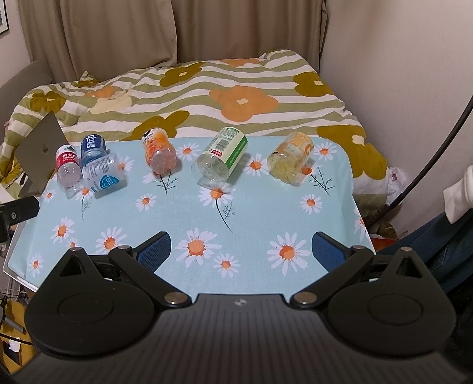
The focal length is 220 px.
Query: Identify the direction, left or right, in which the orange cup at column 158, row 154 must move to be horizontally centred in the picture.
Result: right
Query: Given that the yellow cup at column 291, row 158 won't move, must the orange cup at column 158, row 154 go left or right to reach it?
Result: right
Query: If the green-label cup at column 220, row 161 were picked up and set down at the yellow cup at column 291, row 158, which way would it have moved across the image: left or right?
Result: right
